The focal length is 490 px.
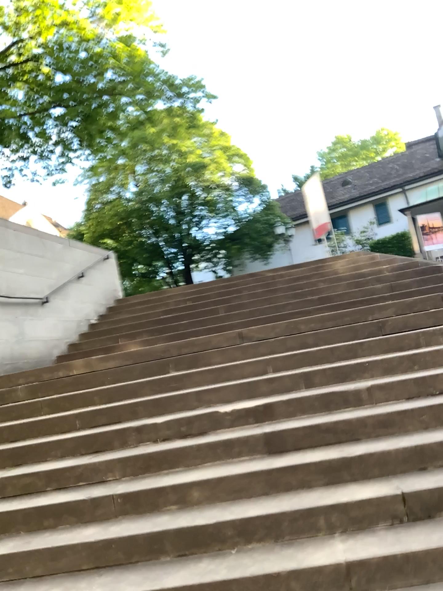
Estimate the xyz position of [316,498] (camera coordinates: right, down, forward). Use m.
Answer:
(0.51, 1.12, 2.65)

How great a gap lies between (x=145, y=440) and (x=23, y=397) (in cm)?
161

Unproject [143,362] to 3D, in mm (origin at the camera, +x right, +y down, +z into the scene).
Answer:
(-760, 720, 4852)

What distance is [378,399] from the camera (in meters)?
3.47

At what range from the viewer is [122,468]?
327 centimetres

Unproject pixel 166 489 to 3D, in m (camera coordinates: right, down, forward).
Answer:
(-0.33, 1.22, 3.01)

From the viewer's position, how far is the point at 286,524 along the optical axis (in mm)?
2539

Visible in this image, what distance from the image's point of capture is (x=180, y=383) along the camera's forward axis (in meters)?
4.30

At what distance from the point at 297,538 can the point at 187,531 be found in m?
0.60

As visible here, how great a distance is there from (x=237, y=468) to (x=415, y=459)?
3.42 ft

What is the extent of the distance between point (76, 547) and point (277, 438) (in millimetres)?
1368

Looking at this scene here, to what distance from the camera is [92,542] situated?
270 centimetres

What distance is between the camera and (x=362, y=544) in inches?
91.0

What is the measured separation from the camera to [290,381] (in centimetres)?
398

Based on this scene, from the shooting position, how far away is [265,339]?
15.7ft

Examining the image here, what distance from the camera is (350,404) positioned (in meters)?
3.50
